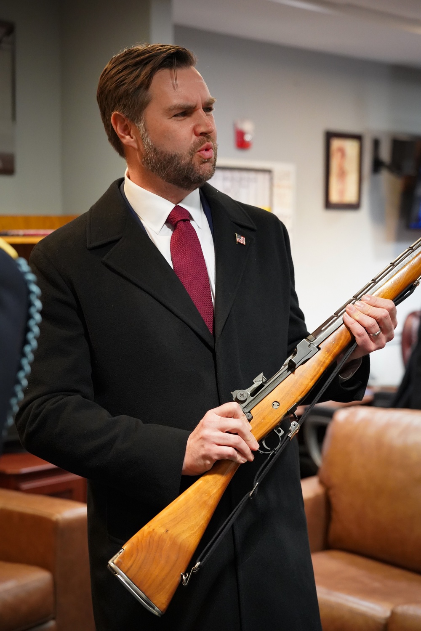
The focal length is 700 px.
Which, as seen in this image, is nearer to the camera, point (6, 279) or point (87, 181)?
point (6, 279)

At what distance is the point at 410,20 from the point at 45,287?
400 cm

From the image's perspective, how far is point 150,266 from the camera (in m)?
1.41

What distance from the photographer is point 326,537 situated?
2.69 metres

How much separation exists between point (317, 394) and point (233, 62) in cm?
381

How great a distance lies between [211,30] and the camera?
460cm

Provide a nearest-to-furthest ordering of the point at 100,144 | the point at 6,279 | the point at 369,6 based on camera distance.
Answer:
the point at 6,279 < the point at 100,144 < the point at 369,6

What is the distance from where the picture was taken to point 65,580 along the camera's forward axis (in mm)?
2500

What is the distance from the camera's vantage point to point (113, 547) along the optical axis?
4.47 ft

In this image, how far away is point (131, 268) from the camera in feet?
4.59

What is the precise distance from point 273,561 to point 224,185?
11.9 ft

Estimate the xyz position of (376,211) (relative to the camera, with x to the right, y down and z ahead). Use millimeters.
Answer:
(1358, -849, 5742)

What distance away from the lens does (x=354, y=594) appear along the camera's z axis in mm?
2221

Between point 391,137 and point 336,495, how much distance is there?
3.93 metres

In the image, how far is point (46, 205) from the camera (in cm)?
383

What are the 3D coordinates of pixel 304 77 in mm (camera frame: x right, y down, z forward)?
(695, -1759, 5188)

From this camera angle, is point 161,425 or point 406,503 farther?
point 406,503

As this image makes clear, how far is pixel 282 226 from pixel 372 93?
4462mm

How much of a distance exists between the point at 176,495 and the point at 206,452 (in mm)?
120

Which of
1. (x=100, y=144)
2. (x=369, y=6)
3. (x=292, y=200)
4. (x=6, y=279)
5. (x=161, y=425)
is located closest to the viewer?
(x=6, y=279)

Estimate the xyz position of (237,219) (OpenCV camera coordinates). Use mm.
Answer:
(58, -209, 1531)

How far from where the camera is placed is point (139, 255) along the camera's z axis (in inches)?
55.7

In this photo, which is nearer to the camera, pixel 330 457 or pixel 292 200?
pixel 330 457
